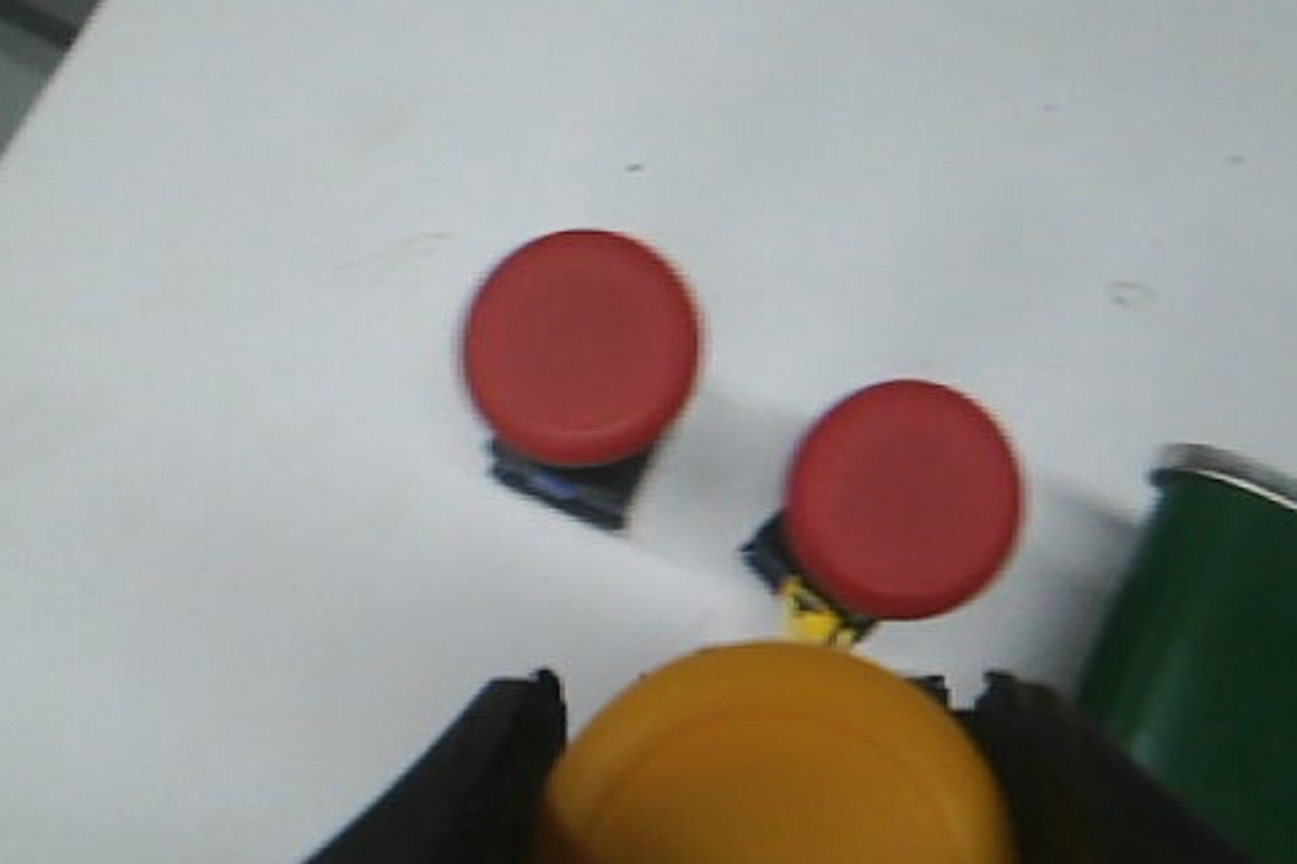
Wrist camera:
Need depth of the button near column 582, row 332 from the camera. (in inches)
That's 8.2 inches.
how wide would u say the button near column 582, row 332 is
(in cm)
That'd be about 3.7 centimetres.
